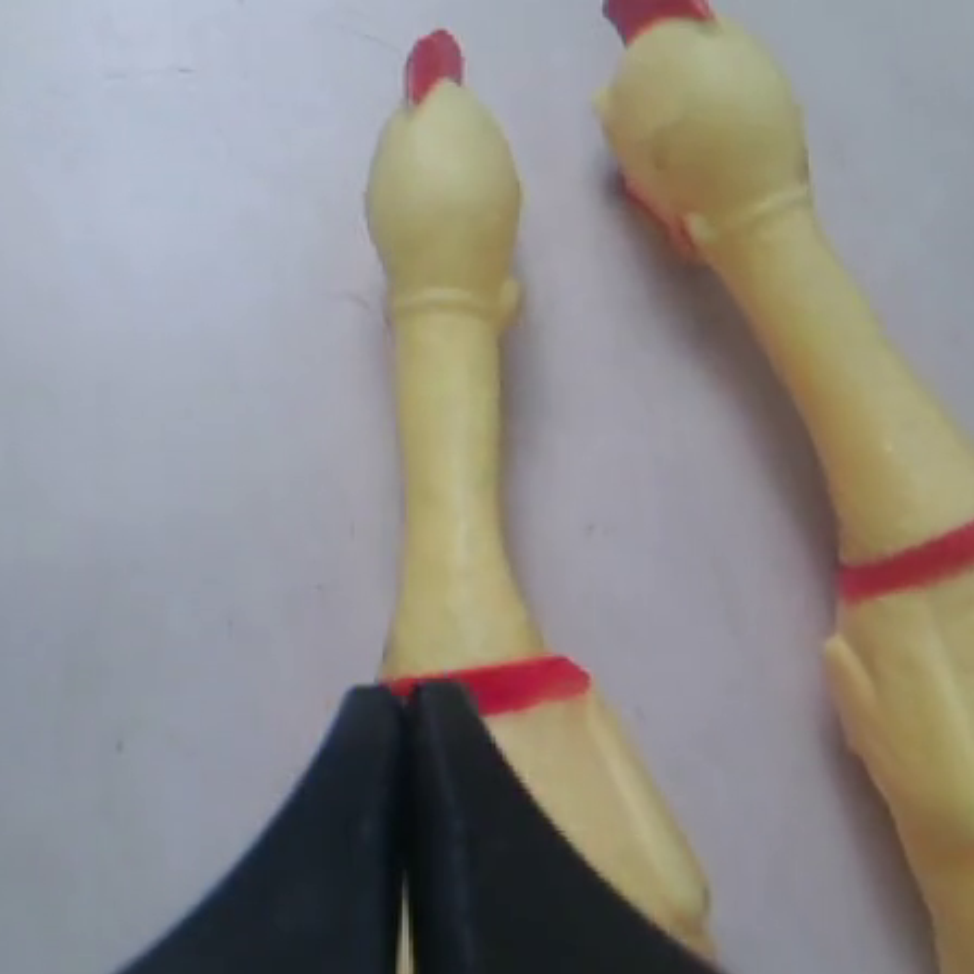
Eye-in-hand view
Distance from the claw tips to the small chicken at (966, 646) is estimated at 0.161 m.
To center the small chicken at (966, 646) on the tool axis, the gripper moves 0.120 m to the right and 0.042 m down.
